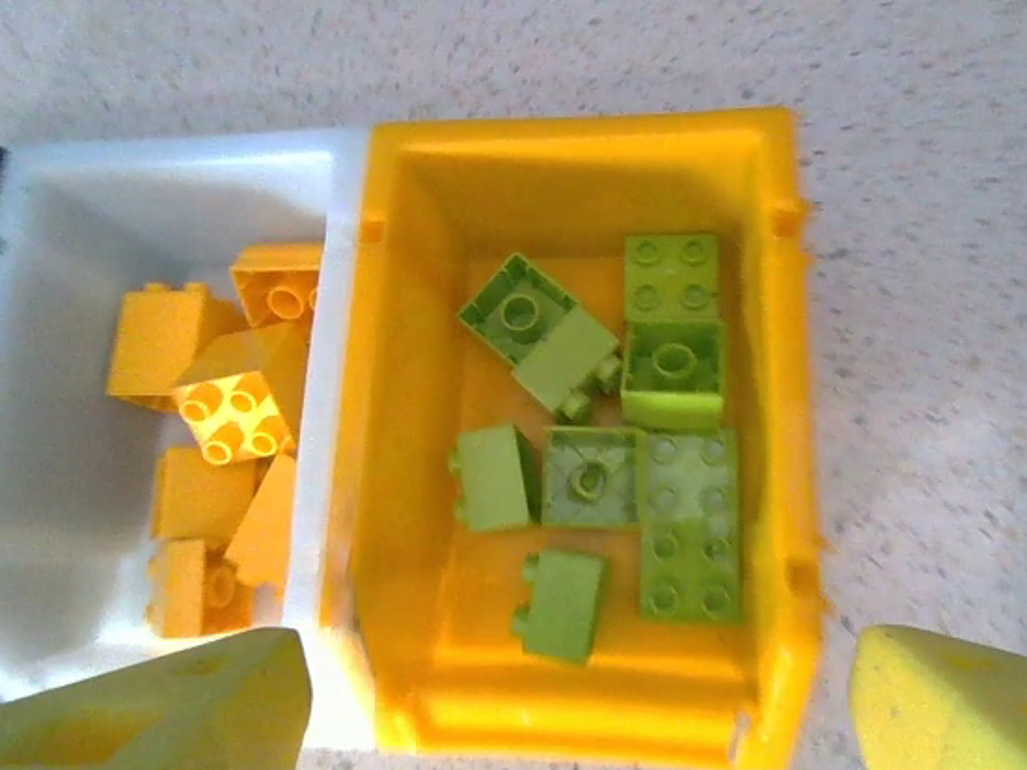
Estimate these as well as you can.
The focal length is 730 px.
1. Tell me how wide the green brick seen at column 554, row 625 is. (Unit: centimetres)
2 cm.
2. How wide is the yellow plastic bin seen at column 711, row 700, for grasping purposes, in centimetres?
12 cm.
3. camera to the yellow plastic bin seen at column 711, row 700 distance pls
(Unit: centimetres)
20 cm.
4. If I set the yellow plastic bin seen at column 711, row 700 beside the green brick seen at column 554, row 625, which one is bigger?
The yellow plastic bin.
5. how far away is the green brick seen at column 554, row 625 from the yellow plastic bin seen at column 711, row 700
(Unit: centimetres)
5 cm.
